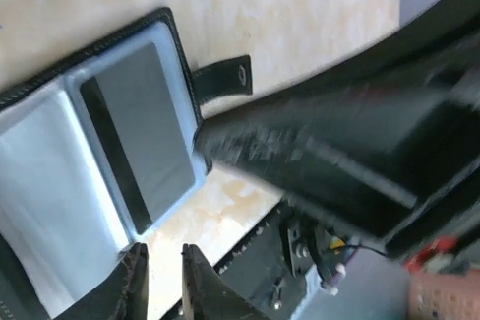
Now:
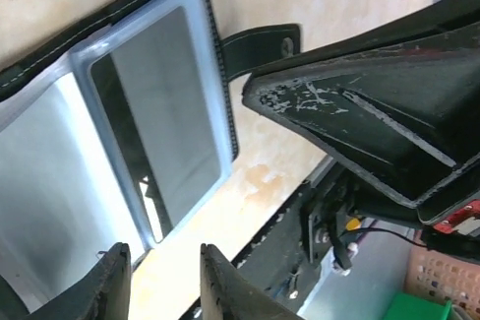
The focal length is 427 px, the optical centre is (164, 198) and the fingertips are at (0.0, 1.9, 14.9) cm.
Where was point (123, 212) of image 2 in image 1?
[111, 208]
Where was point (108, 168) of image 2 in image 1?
[96, 169]
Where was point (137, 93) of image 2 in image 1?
[117, 108]
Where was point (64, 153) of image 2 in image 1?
[61, 152]
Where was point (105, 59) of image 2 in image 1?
[91, 81]
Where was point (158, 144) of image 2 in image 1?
[137, 151]
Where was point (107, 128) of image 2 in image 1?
[94, 135]
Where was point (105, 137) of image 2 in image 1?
[93, 142]
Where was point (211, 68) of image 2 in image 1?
[182, 92]
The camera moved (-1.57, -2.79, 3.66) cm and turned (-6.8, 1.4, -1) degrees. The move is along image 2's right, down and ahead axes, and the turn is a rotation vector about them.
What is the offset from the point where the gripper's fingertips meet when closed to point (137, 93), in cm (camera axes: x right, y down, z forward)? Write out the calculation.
Same point in image 1: (117, 108)
Lens distortion: small
With the camera's turn undone = (117, 108) rotated by (6.8, -1.4, 1) degrees = (107, 52)
Shift in y = 52 − 93 = -41 px
Pixels from centre = 52 − 198 = -146 px
Depth = (focal length × move down − pixels from centre × move ahead) / shift = (427 × (-2.79) − (-146) × 3.66) / (-41) = (-1191.33 − (-534.36)) / (-41) = -656.97 / (-41) = 16.0 cm
Right of the camera = (x − centre x) × depth / focal length = (137 − 164) × 16.0 / 427 = -1.0 cm
Down from the camera = (y − centre y) × depth / focal length = (93 − 198) × 16.0 / 427 = -3.9 cm
Offset = (right, down, depth) − fingertips = (-1.0, -3.9, 16.0) − (0.0, 1.9, 14.9) = (-1.0, -5.8, 1.1) cm
Would closing now pinch that exact spot? no
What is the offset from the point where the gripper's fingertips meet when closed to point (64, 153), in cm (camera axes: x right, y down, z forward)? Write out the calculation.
Same point in image 1: (61, 152)
Lens distortion: small
With the camera's turn undone = (61, 152) rotated by (6.8, -1.4, 1) degrees = (49, 97)
Shift in y = 97 − 153 = -56 px
Pixels from centre = 97 − 198 = -101 px
Depth = (focal length × move down − pixels from centre × move ahead) / shift = (427 × (-2.79) − (-101) × 3.66) / (-56) = (-1191.33 − (-369.66)) / (-56) = -821.67 / (-56) = 14.7 cm
Right of the camera = (x − centre x) × depth / focal length = (64 − 164) × 14.7 / 427 = -3.4 cm
Down from the camera = (y − centre y) × depth / focal length = (153 − 198) × 14.7 / 427 = -1.5 cm
Offset = (right, down, depth) − fingertips = (-3.4, -1.5, 14.7) − (0.0, 1.9, 14.9) = (-3.4, -3.4, -0.2) cm
Would closing now pinch that exact spot? no
